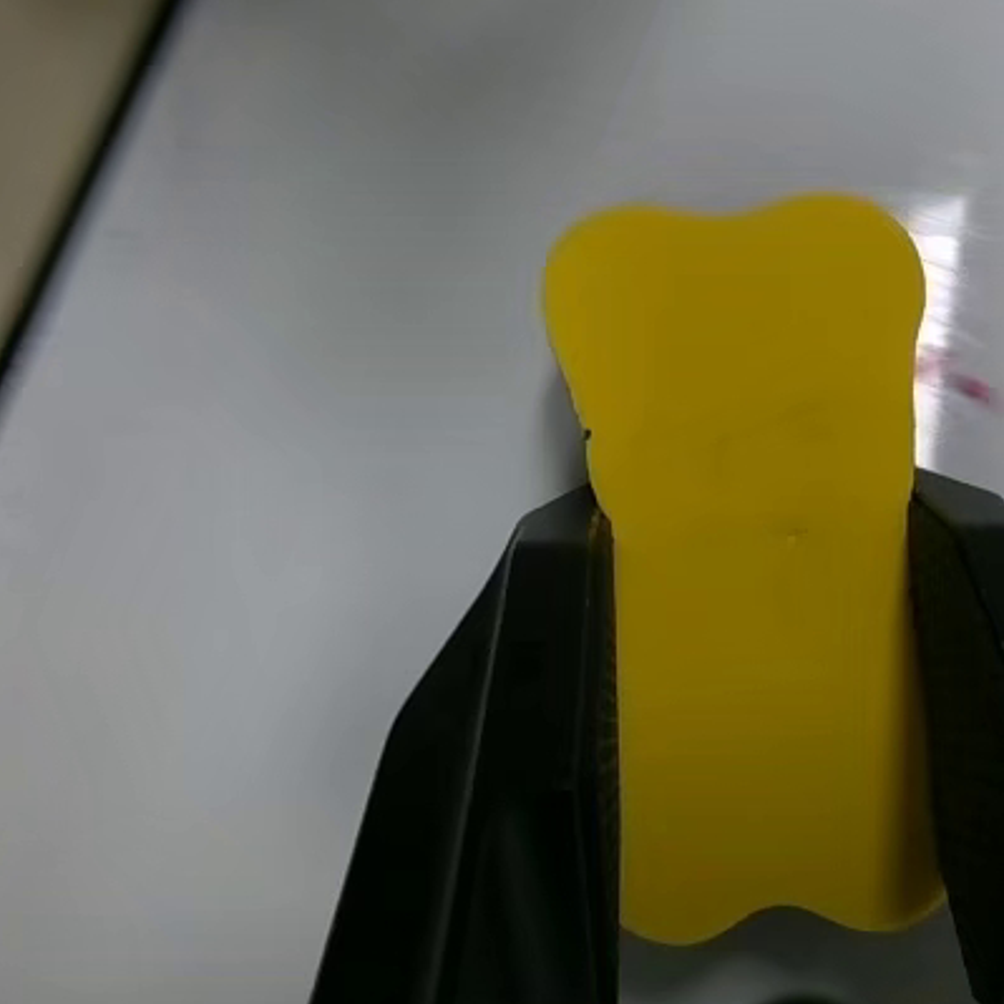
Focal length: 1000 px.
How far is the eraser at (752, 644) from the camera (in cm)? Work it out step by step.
Actual span: about 6.0 cm
Opposite edges: (728, 214), (768, 907)
Apparent span = sqrt((768 - 728)^2 + (907 - 214)^2) = 694 px
Distance from the camera = focal length * actual span / apparent span = 1000 * 6.0 / 694 = 8.6 cm
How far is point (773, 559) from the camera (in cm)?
8.7
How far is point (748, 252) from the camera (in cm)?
9.2
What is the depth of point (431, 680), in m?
0.069
